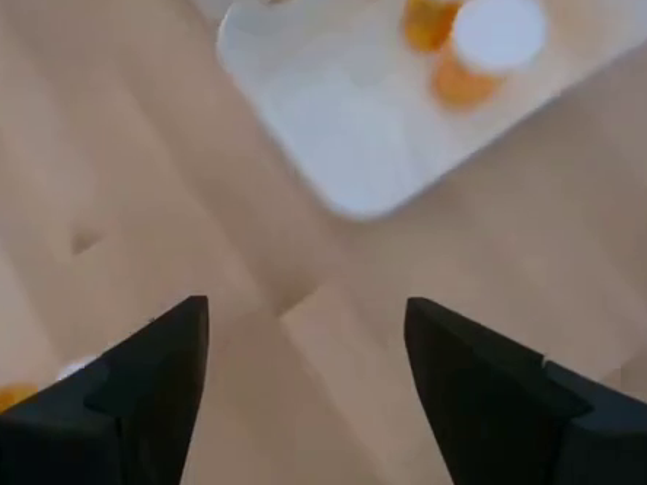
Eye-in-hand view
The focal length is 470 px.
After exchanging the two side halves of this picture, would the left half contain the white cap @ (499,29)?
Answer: yes
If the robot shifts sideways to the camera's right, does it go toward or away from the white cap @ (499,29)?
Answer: toward
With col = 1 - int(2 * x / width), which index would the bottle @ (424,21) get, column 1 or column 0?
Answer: column 0
